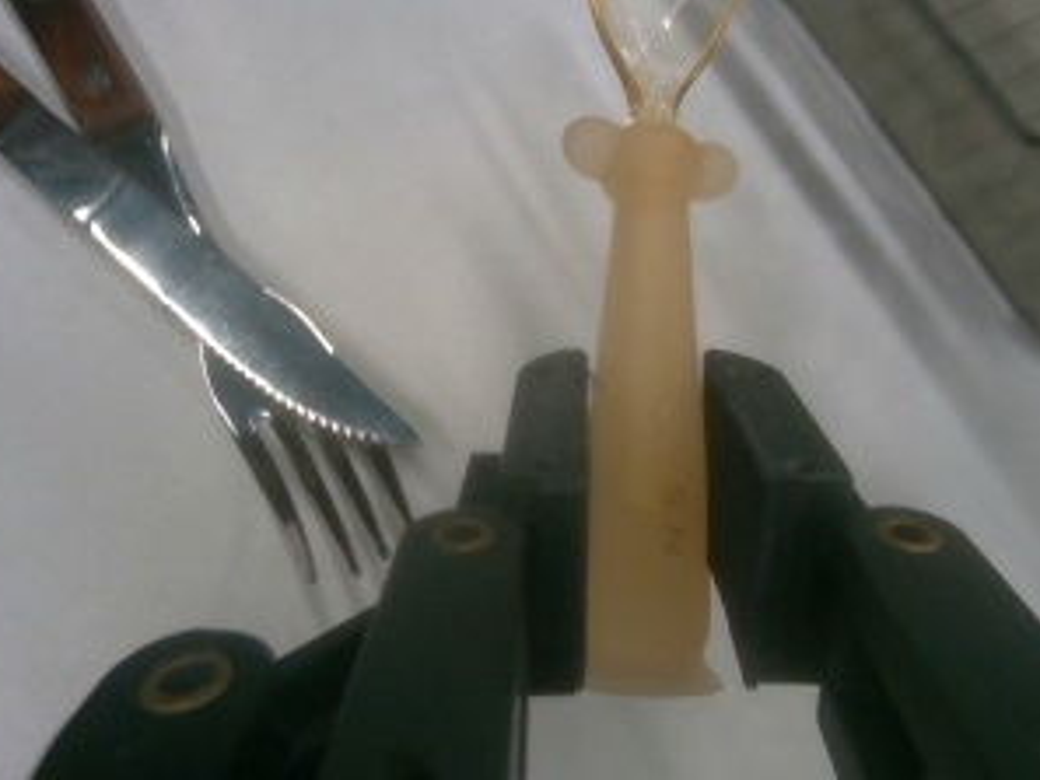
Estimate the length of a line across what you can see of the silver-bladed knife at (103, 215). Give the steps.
Actual size: about 1.4 cm
Endpoints: (87, 235), (133, 182)
Size in pixels = sqrt((133 - 87)^2 + (235 - 182)^2) = 70 px
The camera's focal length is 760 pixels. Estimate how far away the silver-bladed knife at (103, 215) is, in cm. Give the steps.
Distance = focal length * actual size / size in pixels = 760 * 1.4 / 70 = 15.2 cm
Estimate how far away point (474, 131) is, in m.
0.165
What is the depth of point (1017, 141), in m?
0.137
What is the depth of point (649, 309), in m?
0.087
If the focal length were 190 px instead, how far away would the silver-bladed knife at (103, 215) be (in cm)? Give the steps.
Distance = focal length * actual size / size in pixels = 190 * 1.4 / 70 = 3.8 cm
